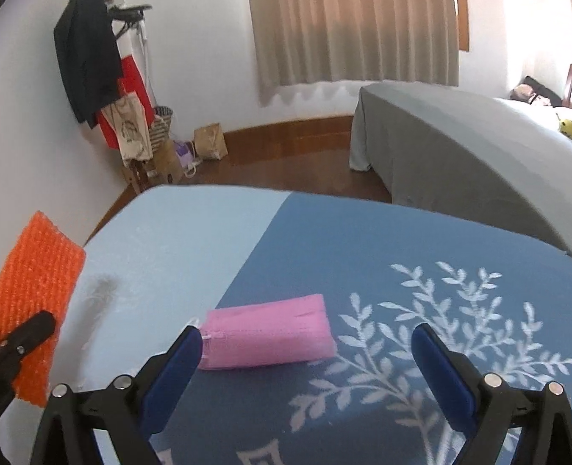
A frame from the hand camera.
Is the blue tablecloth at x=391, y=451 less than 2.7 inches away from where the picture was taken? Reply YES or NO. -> NO
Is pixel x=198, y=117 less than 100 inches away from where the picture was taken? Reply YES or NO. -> YES
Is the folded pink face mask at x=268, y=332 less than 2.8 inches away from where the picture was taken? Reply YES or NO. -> NO
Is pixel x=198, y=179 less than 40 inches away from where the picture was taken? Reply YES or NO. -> NO
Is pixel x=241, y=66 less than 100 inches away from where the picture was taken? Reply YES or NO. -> YES
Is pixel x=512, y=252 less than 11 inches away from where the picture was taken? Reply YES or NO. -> YES
